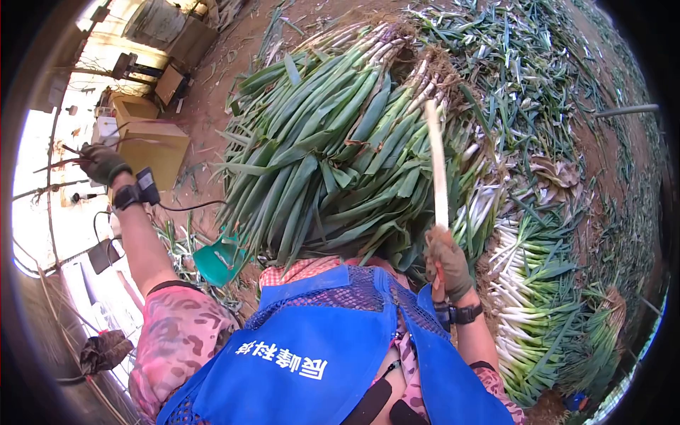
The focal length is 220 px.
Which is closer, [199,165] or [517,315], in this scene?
[517,315]

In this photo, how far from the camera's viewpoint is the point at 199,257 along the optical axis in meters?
1.083

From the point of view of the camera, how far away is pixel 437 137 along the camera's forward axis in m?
0.439

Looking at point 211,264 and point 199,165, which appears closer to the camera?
point 211,264

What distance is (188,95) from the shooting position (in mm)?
1226

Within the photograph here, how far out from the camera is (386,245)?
2.526 ft

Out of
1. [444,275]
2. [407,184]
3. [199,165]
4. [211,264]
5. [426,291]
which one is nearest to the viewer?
[426,291]

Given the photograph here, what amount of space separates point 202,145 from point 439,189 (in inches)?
62.86

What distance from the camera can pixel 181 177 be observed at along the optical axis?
1.407 metres

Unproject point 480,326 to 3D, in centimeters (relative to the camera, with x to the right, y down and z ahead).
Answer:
(26.6, 21.3, 32.7)

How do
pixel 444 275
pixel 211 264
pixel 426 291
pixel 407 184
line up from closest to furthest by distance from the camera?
1. pixel 426 291
2. pixel 444 275
3. pixel 407 184
4. pixel 211 264

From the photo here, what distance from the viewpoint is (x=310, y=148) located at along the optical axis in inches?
21.22

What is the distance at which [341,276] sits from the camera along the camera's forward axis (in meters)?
0.331

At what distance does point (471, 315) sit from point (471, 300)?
31 mm

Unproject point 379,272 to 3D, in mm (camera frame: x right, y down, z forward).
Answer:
(63, 99, 387)

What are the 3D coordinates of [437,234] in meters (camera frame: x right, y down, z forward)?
(0.188, 0.033, 0.414)

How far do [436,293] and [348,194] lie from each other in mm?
349

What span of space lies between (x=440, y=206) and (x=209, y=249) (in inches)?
50.90

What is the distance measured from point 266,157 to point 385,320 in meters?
0.515

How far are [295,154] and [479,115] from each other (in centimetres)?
79.8

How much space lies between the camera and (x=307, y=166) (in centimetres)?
54.0

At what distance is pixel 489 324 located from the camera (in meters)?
0.786
